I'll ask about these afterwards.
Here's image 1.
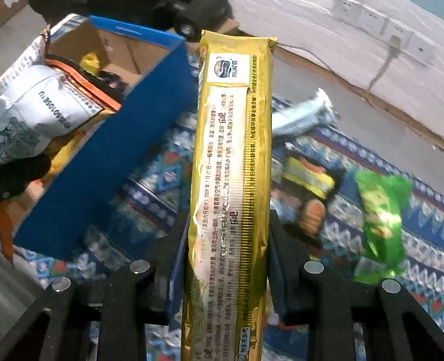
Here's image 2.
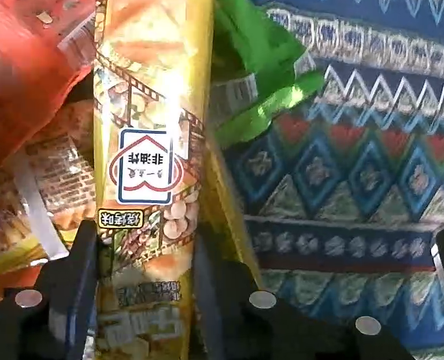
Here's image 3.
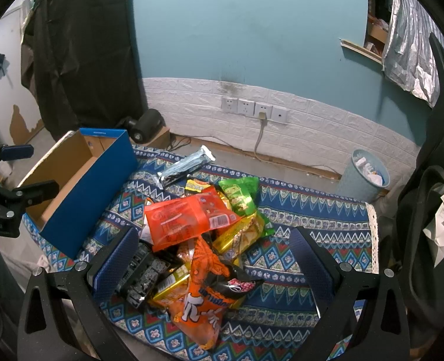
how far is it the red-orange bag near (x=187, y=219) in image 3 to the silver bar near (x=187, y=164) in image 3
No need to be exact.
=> 18 centimetres
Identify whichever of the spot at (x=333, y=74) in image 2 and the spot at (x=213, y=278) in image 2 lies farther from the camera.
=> the spot at (x=333, y=74) in image 2
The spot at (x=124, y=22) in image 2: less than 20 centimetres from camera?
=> yes
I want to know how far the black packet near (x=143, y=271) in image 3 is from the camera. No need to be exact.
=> 22 centimetres
